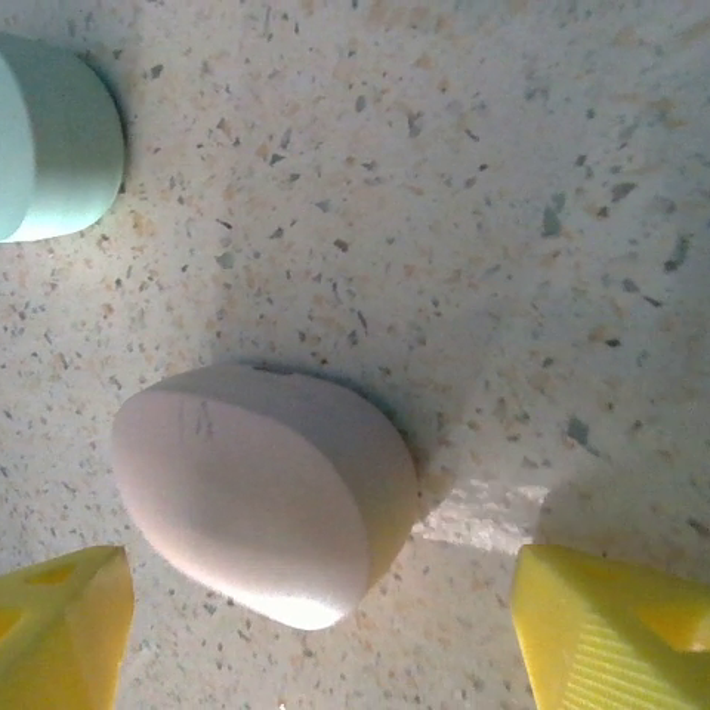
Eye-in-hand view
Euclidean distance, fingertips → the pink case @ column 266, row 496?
0.6 in
